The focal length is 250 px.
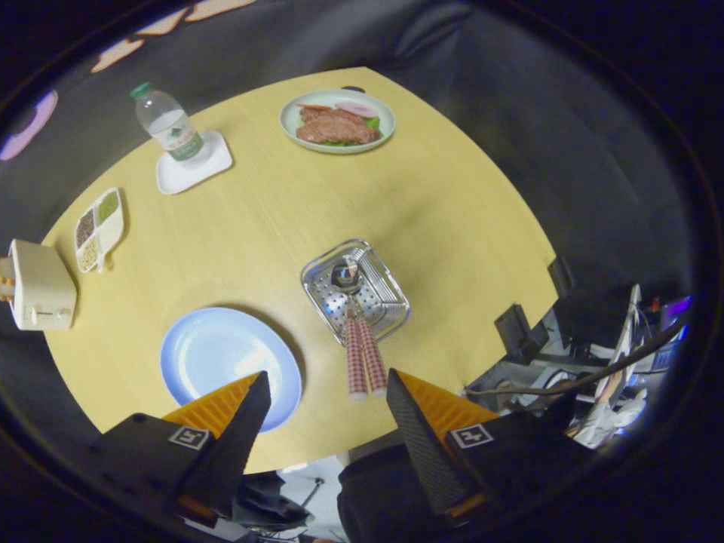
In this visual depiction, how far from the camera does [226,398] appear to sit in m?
0.091

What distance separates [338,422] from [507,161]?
3.109ft

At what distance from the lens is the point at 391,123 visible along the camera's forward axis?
361 mm

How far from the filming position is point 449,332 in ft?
1.083

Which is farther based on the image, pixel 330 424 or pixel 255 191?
pixel 255 191

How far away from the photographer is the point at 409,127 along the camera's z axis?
398 millimetres

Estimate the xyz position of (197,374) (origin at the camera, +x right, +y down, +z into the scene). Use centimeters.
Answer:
(-22.2, 16.2, 25.7)

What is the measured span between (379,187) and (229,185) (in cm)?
23.3

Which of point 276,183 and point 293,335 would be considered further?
point 276,183

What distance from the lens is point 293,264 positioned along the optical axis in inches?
12.46

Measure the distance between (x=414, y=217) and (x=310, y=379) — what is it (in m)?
0.300

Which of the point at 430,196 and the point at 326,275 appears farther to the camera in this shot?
the point at 430,196

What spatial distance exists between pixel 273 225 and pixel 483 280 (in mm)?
326

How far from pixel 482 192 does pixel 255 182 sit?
384mm

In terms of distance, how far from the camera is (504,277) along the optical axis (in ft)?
1.188

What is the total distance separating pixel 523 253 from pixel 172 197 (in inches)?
24.09

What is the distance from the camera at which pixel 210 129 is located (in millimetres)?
334

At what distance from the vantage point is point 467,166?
0.398 metres

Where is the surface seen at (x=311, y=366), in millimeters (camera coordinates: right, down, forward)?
(-64, 142, 293)

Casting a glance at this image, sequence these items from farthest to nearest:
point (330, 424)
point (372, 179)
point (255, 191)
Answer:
point (372, 179) → point (255, 191) → point (330, 424)

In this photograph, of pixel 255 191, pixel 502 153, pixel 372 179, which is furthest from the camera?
pixel 502 153

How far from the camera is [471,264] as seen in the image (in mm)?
356

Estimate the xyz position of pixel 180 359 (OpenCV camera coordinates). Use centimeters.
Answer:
(-24.6, 13.8, 25.2)
